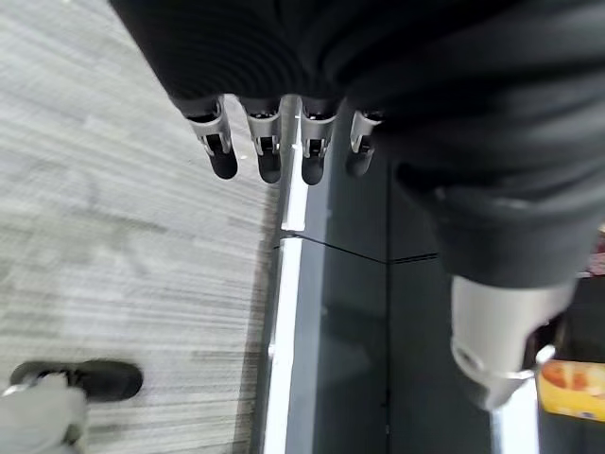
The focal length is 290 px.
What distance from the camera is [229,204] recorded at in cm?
71.8

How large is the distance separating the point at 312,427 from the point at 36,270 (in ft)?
1.858

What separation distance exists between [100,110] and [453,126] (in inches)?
29.10

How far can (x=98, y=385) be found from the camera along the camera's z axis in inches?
19.23

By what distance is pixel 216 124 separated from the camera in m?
0.122

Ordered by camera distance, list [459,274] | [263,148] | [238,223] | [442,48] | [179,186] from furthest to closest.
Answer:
[238,223] → [179,186] → [263,148] → [459,274] → [442,48]

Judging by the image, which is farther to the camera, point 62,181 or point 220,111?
point 62,181

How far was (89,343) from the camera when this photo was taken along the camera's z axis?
0.520 m

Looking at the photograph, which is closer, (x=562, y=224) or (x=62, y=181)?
(x=562, y=224)

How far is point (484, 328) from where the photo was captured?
0.064m

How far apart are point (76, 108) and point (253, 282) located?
49.6 centimetres

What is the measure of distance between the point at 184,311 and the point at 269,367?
0.212m

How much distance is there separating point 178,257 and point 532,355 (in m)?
0.651

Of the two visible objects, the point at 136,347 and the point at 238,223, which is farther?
the point at 238,223

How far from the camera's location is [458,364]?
0.254 feet

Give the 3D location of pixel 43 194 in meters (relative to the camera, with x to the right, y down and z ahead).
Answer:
(-0.458, -0.088, 0.514)

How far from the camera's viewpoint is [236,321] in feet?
2.246

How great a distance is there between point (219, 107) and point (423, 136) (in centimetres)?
8.0

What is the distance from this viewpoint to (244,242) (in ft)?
2.385

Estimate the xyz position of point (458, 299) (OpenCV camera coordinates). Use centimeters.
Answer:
(3.4, 1.2, 6.6)

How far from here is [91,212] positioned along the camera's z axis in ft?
1.806

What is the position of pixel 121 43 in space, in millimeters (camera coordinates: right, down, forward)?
(-401, -435, 636)

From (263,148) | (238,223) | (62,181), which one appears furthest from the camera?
(238,223)
